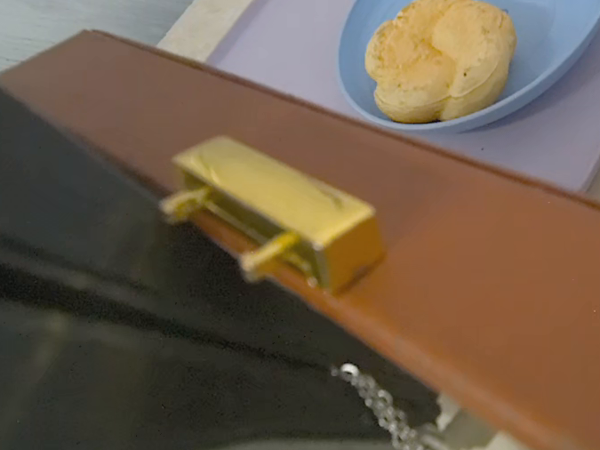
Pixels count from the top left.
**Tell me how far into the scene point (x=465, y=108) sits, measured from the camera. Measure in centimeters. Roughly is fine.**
32 centimeters

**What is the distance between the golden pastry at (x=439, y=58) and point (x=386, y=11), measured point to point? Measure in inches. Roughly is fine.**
4 inches

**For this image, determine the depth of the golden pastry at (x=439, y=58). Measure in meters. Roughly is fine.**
0.33 meters

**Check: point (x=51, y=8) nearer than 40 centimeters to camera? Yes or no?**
no

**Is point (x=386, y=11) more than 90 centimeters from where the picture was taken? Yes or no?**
no

